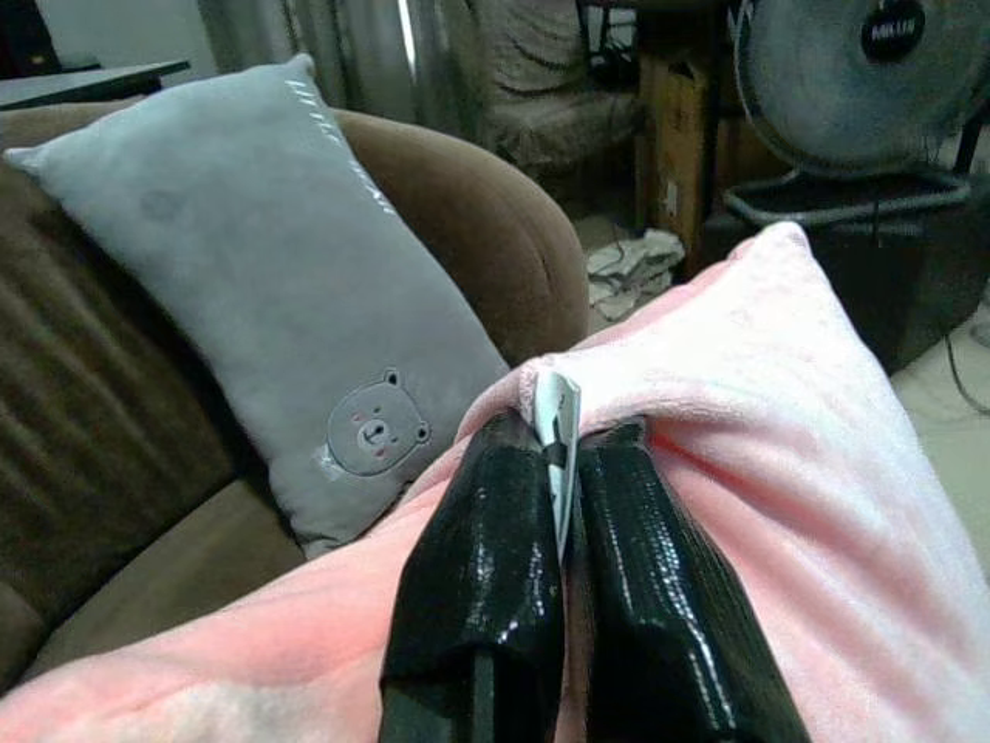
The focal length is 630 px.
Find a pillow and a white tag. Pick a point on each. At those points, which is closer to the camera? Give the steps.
Pillow: at (225, 189), depth: about 50.9 cm
White tag: at (559, 395), depth: about 9.0 cm
Depths: 9.0 < 50.9
Closer to the camera: white tag
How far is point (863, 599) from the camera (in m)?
0.117
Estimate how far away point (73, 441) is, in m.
0.532
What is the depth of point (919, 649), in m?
0.117
